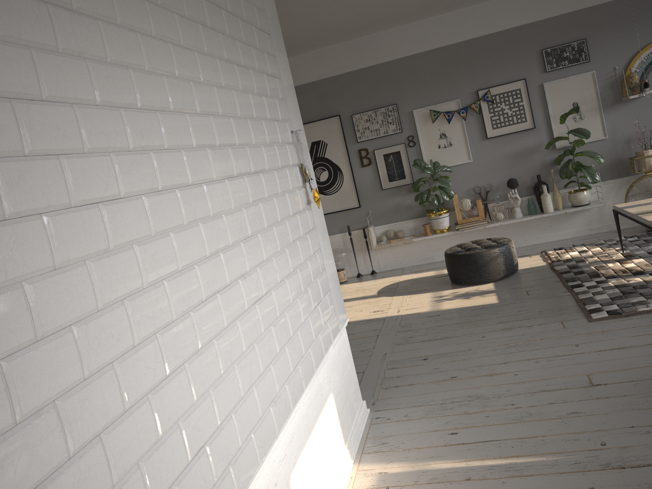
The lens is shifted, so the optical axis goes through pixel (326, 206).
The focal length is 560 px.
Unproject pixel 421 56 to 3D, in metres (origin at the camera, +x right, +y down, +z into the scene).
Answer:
(1.19, -1.86, 7.00)

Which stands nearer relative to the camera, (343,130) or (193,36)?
(193,36)

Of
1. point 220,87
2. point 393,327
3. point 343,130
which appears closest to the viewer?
point 220,87

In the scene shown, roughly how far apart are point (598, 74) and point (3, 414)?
7.01 meters

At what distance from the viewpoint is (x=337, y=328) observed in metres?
3.11

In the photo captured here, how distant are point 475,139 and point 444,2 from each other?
1678mm

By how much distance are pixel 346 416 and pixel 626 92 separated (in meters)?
5.41

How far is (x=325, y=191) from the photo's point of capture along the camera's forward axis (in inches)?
294

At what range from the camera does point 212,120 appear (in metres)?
2.07

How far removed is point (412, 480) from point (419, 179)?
453 centimetres

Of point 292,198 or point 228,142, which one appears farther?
point 292,198

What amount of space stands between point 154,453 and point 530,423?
7.18 ft

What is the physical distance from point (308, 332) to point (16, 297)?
1706 mm

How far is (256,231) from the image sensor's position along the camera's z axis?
2.27 meters

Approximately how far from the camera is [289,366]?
2304 mm

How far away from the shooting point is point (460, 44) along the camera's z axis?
688 cm

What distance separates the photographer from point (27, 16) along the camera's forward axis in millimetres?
1227

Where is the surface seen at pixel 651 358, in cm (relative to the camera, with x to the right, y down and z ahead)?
(190, 89, 328)

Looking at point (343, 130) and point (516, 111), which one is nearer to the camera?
point (516, 111)

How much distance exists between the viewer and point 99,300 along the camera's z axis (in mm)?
1271

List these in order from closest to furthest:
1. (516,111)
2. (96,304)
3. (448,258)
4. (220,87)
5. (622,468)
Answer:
(96,304) → (220,87) → (622,468) → (448,258) → (516,111)

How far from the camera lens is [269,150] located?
8.60ft

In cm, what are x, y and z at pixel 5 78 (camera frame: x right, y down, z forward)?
(-64, -26, 113)
